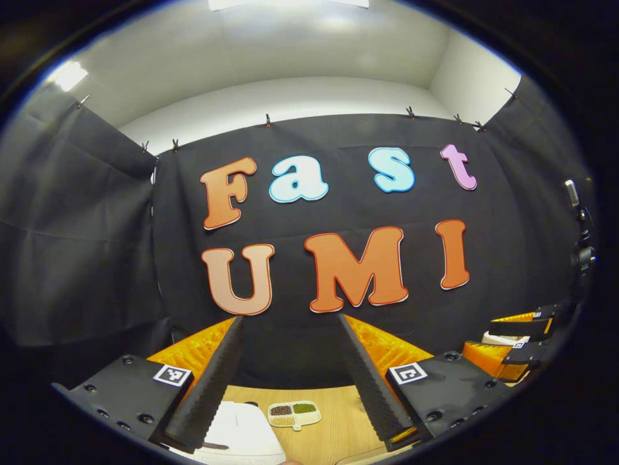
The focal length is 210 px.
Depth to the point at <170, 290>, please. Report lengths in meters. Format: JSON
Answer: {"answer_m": 0.790}
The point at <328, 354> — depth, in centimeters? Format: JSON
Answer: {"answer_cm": 64.1}
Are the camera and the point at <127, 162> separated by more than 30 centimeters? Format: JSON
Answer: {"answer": true}
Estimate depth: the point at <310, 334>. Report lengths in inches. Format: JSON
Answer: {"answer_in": 26.2}
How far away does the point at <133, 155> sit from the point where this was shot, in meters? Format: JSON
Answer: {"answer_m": 0.702}
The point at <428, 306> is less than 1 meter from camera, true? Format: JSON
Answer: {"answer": true}
